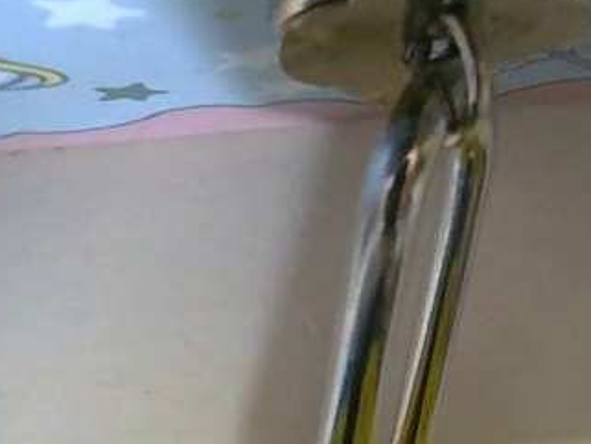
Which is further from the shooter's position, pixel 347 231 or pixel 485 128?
pixel 347 231

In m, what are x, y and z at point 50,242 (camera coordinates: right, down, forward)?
(-0.032, 0.003, 0.096)

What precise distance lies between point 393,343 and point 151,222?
35mm

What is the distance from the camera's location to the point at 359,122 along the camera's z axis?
9.6 cm

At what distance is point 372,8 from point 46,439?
0.073 meters

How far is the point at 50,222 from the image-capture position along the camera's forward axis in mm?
96

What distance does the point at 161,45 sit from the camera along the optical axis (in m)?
0.058

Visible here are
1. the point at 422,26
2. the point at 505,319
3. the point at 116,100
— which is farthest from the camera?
the point at 505,319

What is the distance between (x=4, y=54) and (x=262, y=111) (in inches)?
1.38

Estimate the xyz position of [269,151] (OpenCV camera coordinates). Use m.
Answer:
(-0.003, -0.009, 0.096)

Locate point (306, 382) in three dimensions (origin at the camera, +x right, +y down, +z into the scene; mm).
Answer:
(2, 21, 94)

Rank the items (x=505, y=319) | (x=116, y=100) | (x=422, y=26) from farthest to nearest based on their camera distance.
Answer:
(x=505, y=319) → (x=116, y=100) → (x=422, y=26)

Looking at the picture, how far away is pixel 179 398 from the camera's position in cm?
9.5

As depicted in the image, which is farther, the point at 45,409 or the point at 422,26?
the point at 45,409

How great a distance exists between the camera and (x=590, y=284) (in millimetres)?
94

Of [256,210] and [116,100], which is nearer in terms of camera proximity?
[116,100]

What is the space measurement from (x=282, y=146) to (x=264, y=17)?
42mm

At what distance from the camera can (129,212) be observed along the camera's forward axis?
0.315ft

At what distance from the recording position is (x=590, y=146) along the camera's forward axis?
9.5cm

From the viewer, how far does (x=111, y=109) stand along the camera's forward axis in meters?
0.077

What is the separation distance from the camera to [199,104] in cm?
7.8
